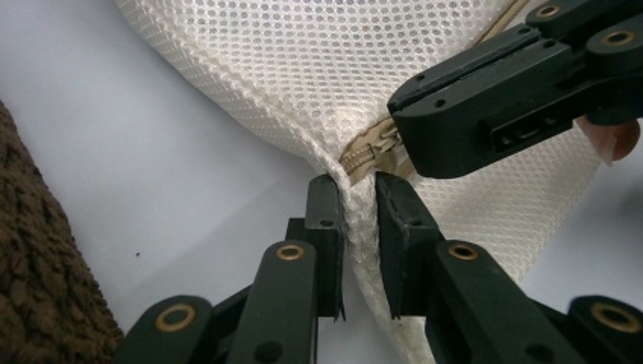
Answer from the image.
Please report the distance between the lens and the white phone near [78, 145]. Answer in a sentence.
I can't see the white phone here.
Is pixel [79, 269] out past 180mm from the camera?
no
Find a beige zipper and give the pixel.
[361, 152]
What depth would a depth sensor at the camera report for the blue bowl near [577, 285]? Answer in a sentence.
This image doesn't seem to have a blue bowl in it.
